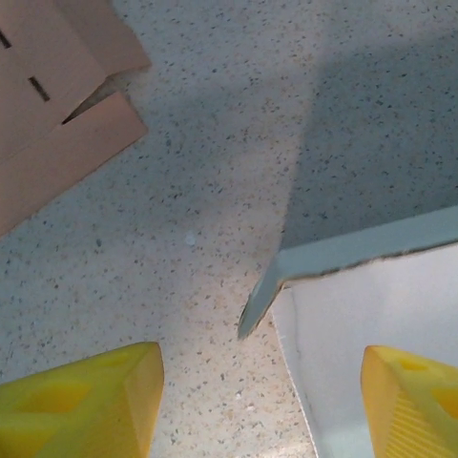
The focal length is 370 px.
In this image, is the paper box seen at 457,286 less than 9 centimeters from the tips of the fingers? no
